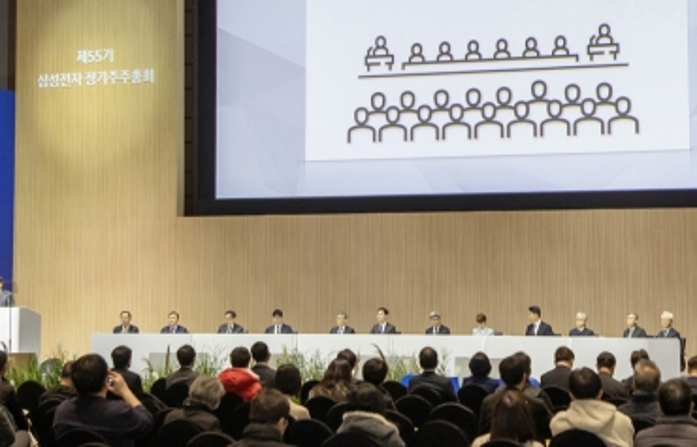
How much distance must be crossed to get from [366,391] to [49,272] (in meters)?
12.4

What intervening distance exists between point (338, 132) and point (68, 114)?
13.3 ft

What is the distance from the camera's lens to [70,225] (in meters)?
17.2

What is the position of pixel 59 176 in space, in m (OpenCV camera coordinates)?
(-3.99, -0.66, 17.24)

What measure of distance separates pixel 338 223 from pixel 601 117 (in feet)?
11.9

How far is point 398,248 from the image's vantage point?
1546cm

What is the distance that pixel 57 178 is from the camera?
17247 millimetres

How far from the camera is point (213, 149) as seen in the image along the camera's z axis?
16.5 m

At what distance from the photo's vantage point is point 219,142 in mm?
16443

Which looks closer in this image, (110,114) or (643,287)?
(643,287)

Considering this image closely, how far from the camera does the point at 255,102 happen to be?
16.2 metres

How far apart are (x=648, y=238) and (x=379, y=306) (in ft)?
11.5

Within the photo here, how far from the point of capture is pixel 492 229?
15.0 m

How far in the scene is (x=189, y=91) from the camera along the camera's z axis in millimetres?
16708

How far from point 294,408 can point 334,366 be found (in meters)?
1.14

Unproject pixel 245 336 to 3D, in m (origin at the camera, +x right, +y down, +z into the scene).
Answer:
(-1.13, 1.25, 13.67)

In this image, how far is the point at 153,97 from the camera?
16.7 meters

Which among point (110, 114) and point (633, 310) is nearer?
point (633, 310)

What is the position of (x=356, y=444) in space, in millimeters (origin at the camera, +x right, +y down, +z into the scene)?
(36, 903, 5049)

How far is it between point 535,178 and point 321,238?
2.92 m
